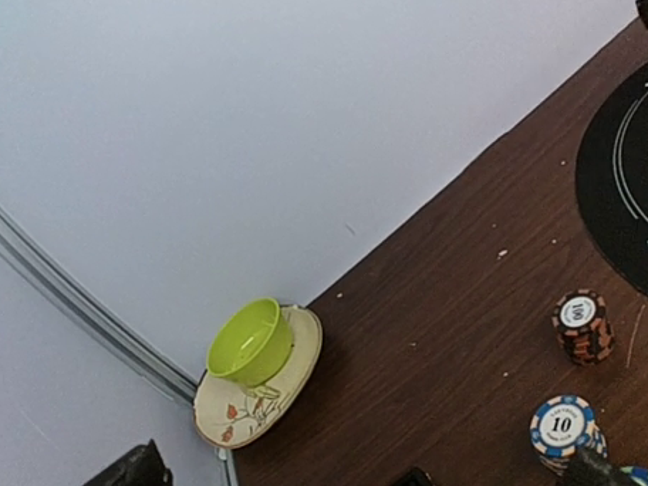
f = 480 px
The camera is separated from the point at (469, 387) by 36.9 centimeters.
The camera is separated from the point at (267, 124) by 54.3 centimeters.
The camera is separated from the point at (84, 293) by 55.2 centimeters.
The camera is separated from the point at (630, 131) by 44.0 centimeters.
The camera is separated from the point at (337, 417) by 44.2 centimeters.
